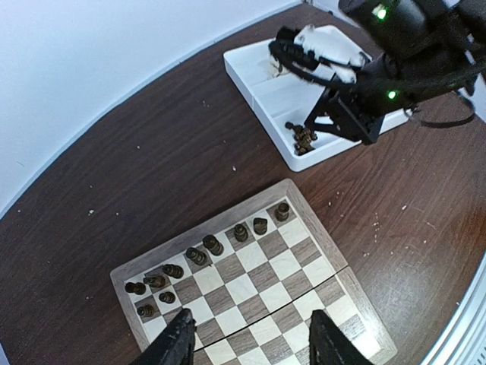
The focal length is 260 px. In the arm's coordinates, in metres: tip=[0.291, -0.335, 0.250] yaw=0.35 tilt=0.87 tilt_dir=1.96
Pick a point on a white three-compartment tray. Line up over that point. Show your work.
White three-compartment tray: pixel (281, 99)
Where the gripper would land: (261, 311)
Offset right in the picture ≈ 0.039 m
Offset up in the picture ≈ 0.342 m
Picture right, in the arm's axes = (cos(yaw), sin(yaw)) = (cos(0.35), sin(0.35)) = (0.939, 0.343)
Picture up, in the arm's axes = (-sin(yaw), cos(yaw)) = (-0.343, 0.939)
Move = offset right × picture right + offset up × picture up = 0.039 × (0.939, 0.343) + 0.342 × (-0.343, 0.939) = (-0.081, 0.335) m
Goal = tip + move = (0.291, -0.335) + (-0.081, 0.335) = (0.210, 0.000) m
Length of the move = √((-0.081)² + 0.335²) = 0.345 m
Lined up to begin with (within 0.02 m)? 0.345 ≥ 0.02, so no
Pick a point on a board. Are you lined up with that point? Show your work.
Board: pixel (289, 269)
Where the gripper would land: (261, 311)
Offset right in the picture ≈ 0.034 m
Offset up in the picture ≈ 0.050 m
Picture right, in the arm's axes = (cos(yaw), sin(yaw)) = (cos(0.35), sin(0.35)) = (0.939, 0.343)
Picture up, in the arm's axes = (-sin(yaw), cos(yaw)) = (-0.343, 0.939)
Move = offset right × picture right + offset up × picture up = 0.034 × (0.939, 0.343) + 0.050 × (-0.343, 0.939) = (0.015, 0.059) m
Goal = tip + move = (0.291, -0.335) + (0.015, 0.059) = (0.306, -0.276) m
Length of the move = √(0.015² + 0.059²) = 0.061 m
Lined up (within 0.02 m)? 0.061 ≥ 0.02, so no
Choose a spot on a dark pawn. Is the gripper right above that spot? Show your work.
Dark pawn: pixel (137, 288)
Where the gripper would land: (261, 311)
Offset right in the picture ≈ -0.154 m
Offset up in the picture ≈ 0.018 m
Picture right, in the arm's axes = (cos(yaw), sin(yaw)) = (cos(0.35), sin(0.35)) = (0.939, 0.343)
Picture up, in the arm's axes = (-sin(yaw), cos(yaw)) = (-0.343, 0.939)
Move = offset right × picture right + offset up × picture up = -0.154 × (0.939, 0.343) + 0.018 × (-0.343, 0.939) = (-0.151, -0.036) m
Goal = tip + move = (0.291, -0.335) + (-0.151, -0.036) = (0.140, -0.371) m
Length of the move = √((-0.151)² + (-0.036)²) = 0.155 m
Lined up (within 0.02 m)? 0.155 ≥ 0.02, so no
